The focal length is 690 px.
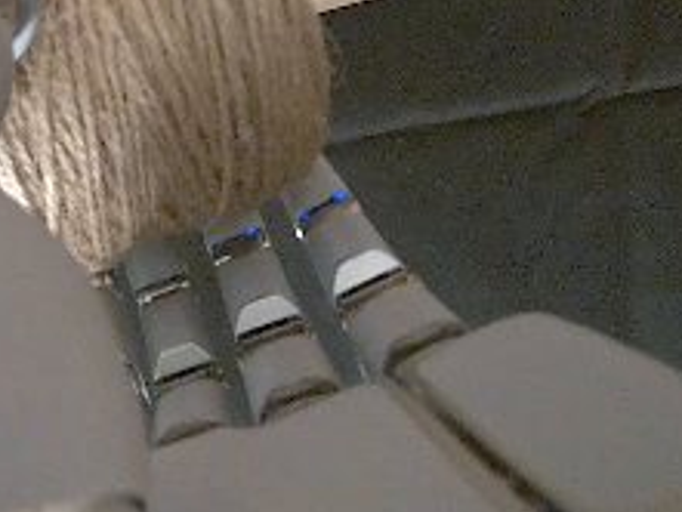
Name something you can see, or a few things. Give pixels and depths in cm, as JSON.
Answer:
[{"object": "twine ball", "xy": [171, 32], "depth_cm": 11.3}]

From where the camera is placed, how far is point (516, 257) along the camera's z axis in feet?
1.334

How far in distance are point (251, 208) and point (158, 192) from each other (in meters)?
0.022

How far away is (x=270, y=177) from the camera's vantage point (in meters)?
0.132

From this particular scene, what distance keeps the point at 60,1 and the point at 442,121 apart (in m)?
0.348

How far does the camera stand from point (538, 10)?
424 millimetres

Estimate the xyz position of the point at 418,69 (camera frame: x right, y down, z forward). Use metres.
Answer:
(0.039, -0.102, 0.453)

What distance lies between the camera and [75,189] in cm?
11.2

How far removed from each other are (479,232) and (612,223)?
0.059m

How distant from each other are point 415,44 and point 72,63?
0.370 metres

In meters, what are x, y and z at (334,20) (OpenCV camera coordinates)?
(-0.009, -0.146, 0.493)

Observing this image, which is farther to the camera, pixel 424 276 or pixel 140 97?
pixel 424 276

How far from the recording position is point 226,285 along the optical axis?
0.133m

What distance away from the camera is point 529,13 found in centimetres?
42.6

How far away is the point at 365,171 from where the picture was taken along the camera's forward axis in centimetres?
46.0

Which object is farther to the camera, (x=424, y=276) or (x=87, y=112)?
(x=424, y=276)

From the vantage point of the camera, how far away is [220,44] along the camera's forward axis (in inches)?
4.60
